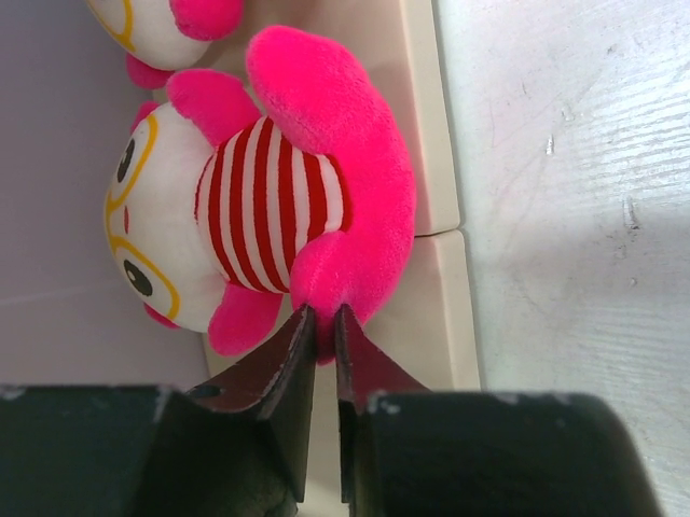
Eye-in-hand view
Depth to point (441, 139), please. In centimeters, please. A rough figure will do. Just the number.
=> 19
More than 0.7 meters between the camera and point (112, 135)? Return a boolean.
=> false
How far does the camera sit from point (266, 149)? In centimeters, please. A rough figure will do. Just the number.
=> 16
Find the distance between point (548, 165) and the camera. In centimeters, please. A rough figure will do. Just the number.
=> 18
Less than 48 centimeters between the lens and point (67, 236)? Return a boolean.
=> true
